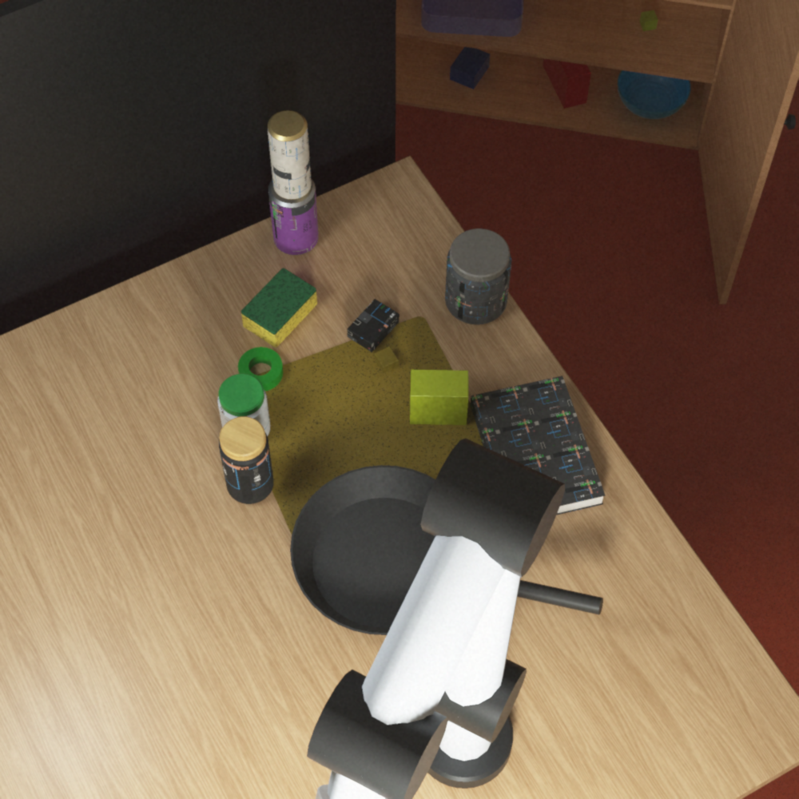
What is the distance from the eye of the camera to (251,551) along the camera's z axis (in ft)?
6.928

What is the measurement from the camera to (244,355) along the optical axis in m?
2.243

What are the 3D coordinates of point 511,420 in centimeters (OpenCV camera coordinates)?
(15.2, 2.9, 218.3)

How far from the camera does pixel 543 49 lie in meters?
3.311

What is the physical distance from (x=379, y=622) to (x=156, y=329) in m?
0.551

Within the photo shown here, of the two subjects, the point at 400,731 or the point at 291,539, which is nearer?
the point at 400,731

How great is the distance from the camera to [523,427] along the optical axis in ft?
7.146

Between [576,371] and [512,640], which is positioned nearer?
[512,640]

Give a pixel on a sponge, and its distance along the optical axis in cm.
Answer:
[279, 307], 226.0 cm

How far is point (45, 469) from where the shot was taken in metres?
2.172

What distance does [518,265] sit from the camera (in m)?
3.303

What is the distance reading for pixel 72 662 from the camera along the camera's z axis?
2032mm

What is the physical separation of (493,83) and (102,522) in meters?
1.753

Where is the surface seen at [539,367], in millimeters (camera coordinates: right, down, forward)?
(197, -45, 2258)

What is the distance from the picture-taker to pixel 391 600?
2.072 metres

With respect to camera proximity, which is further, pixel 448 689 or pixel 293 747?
pixel 293 747

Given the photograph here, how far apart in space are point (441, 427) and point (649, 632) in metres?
0.399

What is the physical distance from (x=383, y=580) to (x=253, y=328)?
42.3 cm
